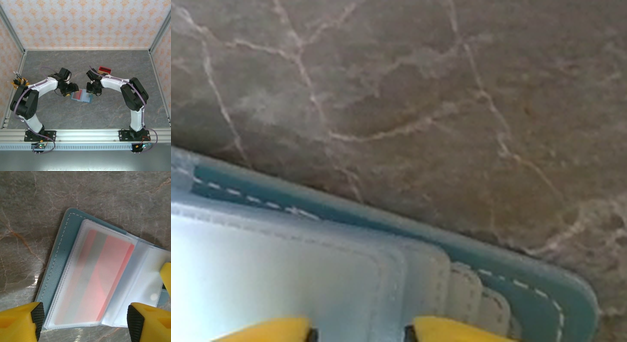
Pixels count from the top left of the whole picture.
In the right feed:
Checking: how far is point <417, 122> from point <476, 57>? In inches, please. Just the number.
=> 0.5
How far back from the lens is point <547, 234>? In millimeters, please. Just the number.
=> 89
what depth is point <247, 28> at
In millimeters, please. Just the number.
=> 89
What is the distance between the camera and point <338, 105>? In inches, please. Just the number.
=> 3.5
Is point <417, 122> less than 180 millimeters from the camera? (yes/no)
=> yes
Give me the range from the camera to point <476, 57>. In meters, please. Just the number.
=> 0.082
